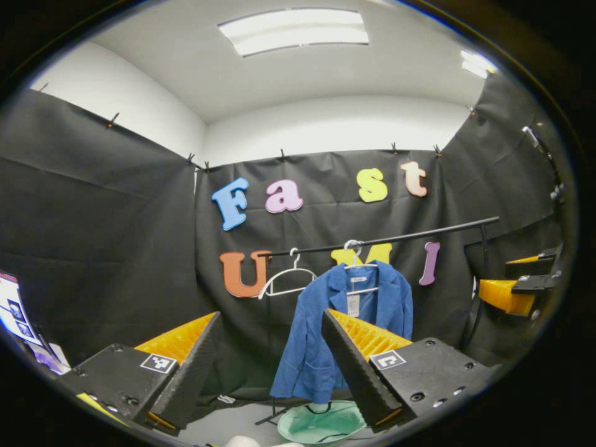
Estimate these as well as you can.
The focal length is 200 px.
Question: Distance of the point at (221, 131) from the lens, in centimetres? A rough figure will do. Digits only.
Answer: 181

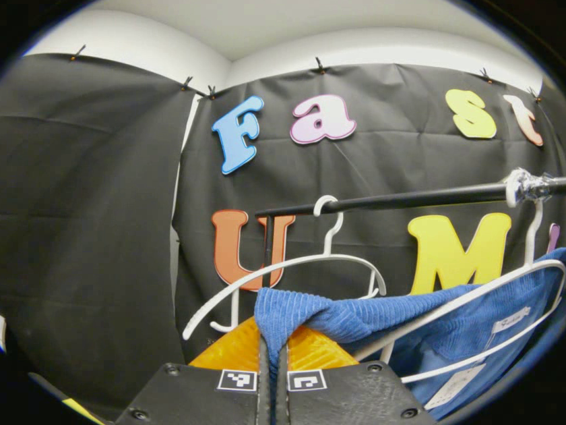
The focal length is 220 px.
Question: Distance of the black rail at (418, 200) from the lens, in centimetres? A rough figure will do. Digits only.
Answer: 17

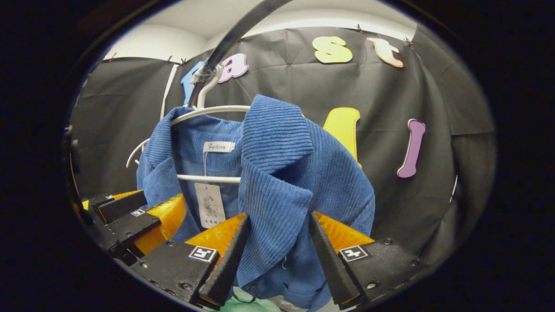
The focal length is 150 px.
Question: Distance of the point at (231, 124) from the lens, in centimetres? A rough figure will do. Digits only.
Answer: 21

